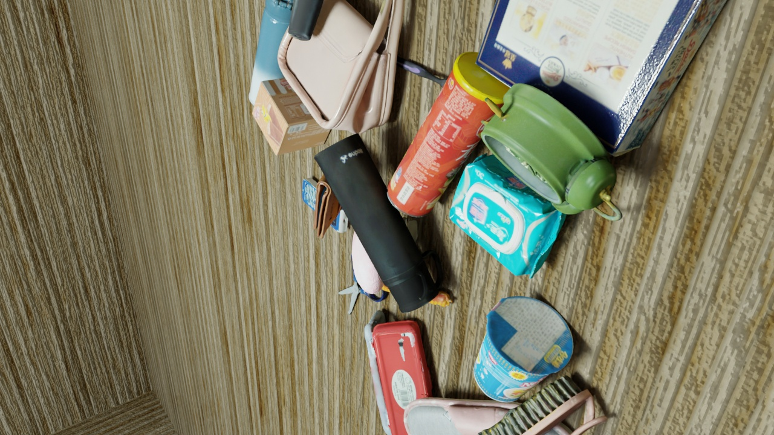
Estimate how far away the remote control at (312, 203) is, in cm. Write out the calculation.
Opposite edges: (312, 177), (337, 232)
Real span parallel to the image plane: about 10.5 cm
Apparent span = sqrt((337 - 312)^2 + (232 - 177)^2) = 60 px
Focal length: about 550 px
Depth = focal length * real span / apparent span = 550 * 10.5 / 60 = 96.2 cm
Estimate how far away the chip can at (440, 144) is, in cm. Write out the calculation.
Opposite edges: (475, 52), (407, 215)
Real span parallel to the image plane: about 20.9 cm
Apparent span = sqrt((475 - 407)^2 + (215 - 52)^2) = 177 px
Depth = focal length * real span / apparent span = 550 * 20.9 / 177 = 64.9 cm
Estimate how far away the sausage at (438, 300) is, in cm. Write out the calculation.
Opposite edges: (382, 285), (452, 302)
Real span parallel to the image plane: about 10.8 cm
Apparent span = sqrt((452 - 382)^2 + (302 - 285)^2) = 72 px
Depth = focal length * real span / apparent span = 550 * 10.8 / 72 = 82.5 cm
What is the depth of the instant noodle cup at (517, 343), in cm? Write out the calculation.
Opposite edges: (515, 296), (515, 400)
Real span parallel to the image plane: about 12.3 cm
Apparent span = 400 - 296 = 104 px
Depth = focal length * real span / apparent span = 550 * 12.3 / 104 = 65.0 cm
